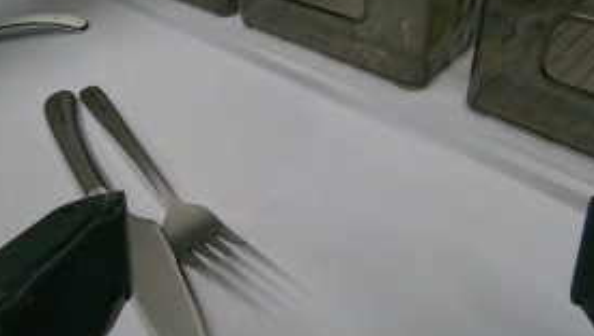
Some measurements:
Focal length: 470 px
- distance from camera to pixel 72,319: 69 mm
- Euclidean distance pixel 356,171 to the knife at 171,311: 101 mm
- the knife at 171,311 depth (from camera): 173 mm
- sensor-to-pixel 69,231 distance: 71 mm
- pixel 207,91 z-depth: 279 mm
- pixel 356,171 compared to pixel 304,29, nearer: pixel 356,171
- real distance pixel 115,294 to pixel 304,29: 237 mm
- pixel 384,266 depth (from camera): 179 mm
